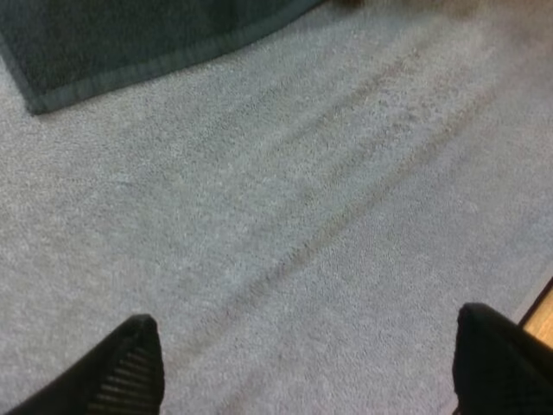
<question>Are the camera and the surface at <467, 137> less than 700 mm apart?
[1] Yes
[2] No</question>
<answer>[1]</answer>
<question>What's the z-distance of the surface at <168, 144> from the camera?
[1] 357 mm
[2] 168 mm
[3] 79 mm
[4] 757 mm</question>
<answer>[1]</answer>
<question>Okay, the surface at <277, 126> versus the surface at <146, 245>: which one's closer to the camera?
[1] the surface at <277, 126>
[2] the surface at <146, 245></question>
<answer>[2]</answer>
<question>how about the surface at <396, 79>, is it farther than 200 mm from the camera
[1] No
[2] Yes</question>
<answer>[2]</answer>
<question>the depth at the surface at <408, 313>?
[1] 533 mm
[2] 226 mm
[3] 347 mm
[4] 147 mm</question>
<answer>[3]</answer>
<question>Estimate the distance between the camera and the surface at <285, 287>.
[1] 182 mm
[2] 622 mm
[3] 337 mm
[4] 99 mm</question>
<answer>[3]</answer>
